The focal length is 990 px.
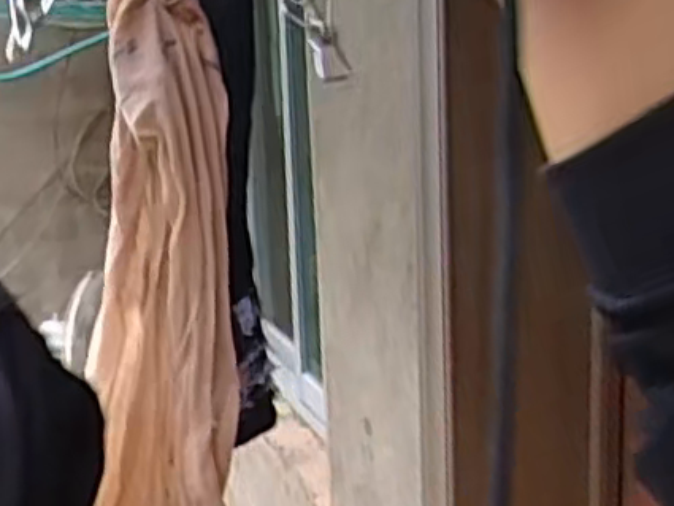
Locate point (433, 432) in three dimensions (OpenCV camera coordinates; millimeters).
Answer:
(105, 194, 1071)

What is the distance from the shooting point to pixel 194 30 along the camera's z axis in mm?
441

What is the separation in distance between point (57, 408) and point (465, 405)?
2.546 ft

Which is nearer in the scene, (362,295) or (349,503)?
(362,295)

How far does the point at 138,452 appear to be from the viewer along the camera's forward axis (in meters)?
0.446

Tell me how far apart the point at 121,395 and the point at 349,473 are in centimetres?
102.2

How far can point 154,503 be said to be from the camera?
1.464 feet

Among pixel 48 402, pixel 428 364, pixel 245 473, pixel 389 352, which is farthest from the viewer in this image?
pixel 245 473

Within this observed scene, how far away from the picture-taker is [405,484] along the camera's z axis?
1.193 meters

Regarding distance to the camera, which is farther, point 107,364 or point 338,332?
point 338,332

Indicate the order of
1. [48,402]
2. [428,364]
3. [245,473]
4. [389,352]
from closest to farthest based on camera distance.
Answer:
[48,402], [428,364], [389,352], [245,473]

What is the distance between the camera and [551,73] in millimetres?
250

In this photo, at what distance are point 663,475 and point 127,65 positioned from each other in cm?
28.2

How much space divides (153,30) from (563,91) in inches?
9.11

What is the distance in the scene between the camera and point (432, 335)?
1.053m

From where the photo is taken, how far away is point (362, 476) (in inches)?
54.05

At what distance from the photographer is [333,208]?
1.375 metres

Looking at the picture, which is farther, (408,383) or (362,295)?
(362,295)

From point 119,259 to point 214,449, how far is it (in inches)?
3.75

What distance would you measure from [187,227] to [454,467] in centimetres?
69.1

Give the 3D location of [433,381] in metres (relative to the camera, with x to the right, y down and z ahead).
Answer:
(0.103, 0.137, 1.058)

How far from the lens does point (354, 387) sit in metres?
1.387

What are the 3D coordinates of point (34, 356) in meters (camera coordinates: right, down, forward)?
(-0.091, 0.031, 0.296)
